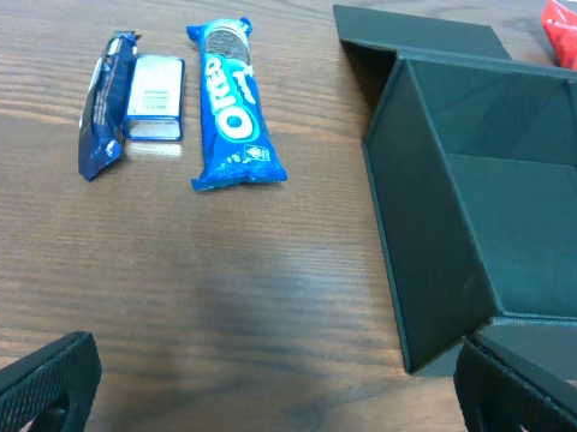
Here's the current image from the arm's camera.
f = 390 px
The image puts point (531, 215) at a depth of 293 millimeters.
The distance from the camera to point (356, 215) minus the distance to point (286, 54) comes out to -109 millimeters.
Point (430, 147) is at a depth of 211 millimeters.
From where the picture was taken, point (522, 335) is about 161 millimeters away.
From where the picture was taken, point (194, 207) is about 254 millimeters away.
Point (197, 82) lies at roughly 333 millimeters from the camera.
